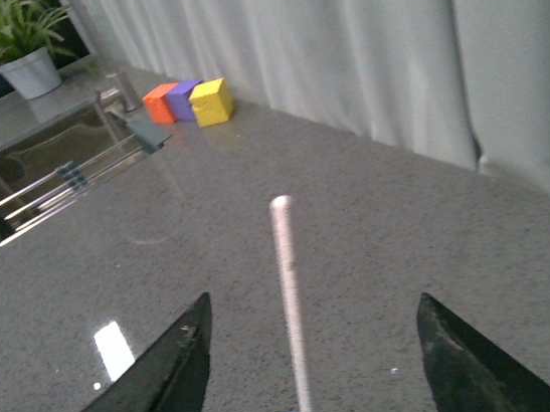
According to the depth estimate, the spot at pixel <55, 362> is 0.41 meters from the camera.
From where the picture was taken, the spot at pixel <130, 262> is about 0.50 meters away.
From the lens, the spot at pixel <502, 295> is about 0.32 meters away.
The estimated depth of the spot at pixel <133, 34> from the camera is 1.00 meters.
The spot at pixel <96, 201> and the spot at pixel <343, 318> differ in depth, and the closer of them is the spot at pixel <343, 318>.
